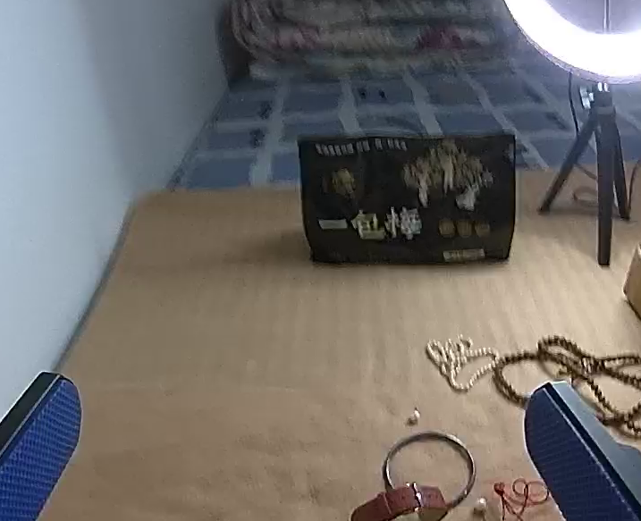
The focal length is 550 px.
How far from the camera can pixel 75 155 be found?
594 millimetres

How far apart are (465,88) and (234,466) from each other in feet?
3.275

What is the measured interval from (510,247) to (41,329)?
511mm

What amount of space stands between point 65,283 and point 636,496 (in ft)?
1.962

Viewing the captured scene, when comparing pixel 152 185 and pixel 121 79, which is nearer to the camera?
pixel 121 79

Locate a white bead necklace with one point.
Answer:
(453, 357)

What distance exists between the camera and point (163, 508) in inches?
14.99

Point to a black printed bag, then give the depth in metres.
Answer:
[406, 201], 0.588 metres

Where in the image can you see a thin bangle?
[428,457]

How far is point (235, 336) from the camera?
0.541 m

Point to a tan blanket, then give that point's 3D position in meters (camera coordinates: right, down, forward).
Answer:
(224,379), at (-0.087, 0.109, 0.492)

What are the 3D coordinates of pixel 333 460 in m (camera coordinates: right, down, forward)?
(0.011, 0.157, 0.412)

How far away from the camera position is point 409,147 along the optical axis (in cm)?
56.2

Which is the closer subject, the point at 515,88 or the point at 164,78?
the point at 164,78

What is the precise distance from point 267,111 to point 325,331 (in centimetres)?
70.8

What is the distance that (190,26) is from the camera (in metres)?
1.012

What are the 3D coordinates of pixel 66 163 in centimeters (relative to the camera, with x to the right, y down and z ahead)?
(-28.8, -10.7, 57.2)

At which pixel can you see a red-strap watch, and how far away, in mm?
(397, 507), 321 mm

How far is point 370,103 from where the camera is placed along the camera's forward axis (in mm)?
1101

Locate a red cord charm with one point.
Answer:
(516, 504)

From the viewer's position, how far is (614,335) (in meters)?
0.484

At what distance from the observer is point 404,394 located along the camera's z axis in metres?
0.461
